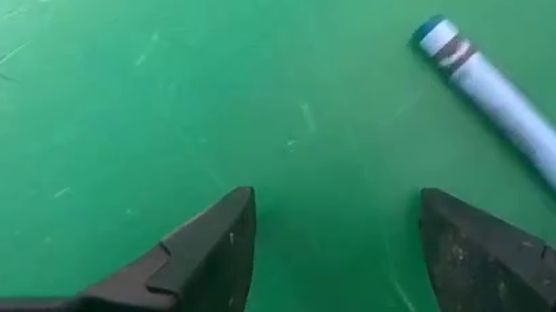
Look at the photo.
Question: How far do the fingertips need to slide left or right to match up with the blue crayon at (548, 159) in cm? Just the number. Positive means right.
Answer: 5

